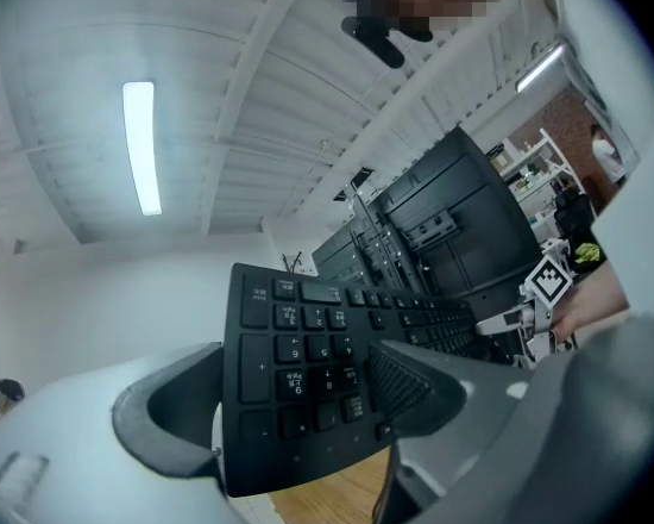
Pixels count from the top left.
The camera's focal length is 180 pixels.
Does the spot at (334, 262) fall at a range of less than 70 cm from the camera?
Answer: no
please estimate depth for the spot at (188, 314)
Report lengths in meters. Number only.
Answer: 1.481
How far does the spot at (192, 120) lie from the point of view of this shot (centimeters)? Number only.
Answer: 89.5
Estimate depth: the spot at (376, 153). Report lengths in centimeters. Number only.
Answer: 216.6
